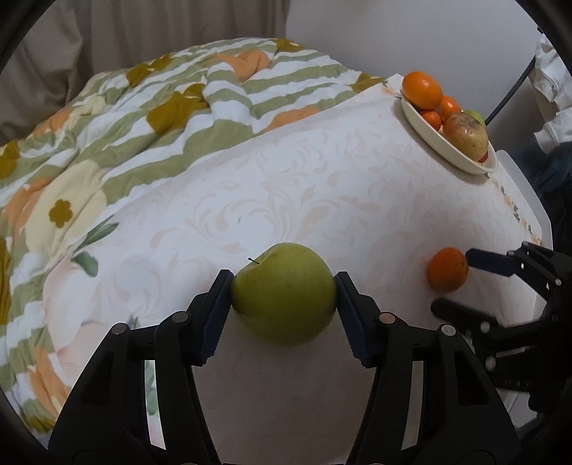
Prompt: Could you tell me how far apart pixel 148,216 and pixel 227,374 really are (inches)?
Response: 5.1

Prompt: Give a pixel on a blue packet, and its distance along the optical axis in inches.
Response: No blue packet visible.

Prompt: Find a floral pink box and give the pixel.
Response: Not in frame.

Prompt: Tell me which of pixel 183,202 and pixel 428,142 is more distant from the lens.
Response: pixel 428,142

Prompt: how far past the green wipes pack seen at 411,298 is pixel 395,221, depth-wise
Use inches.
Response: No green wipes pack in view.

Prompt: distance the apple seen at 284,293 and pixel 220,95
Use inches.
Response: 19.1

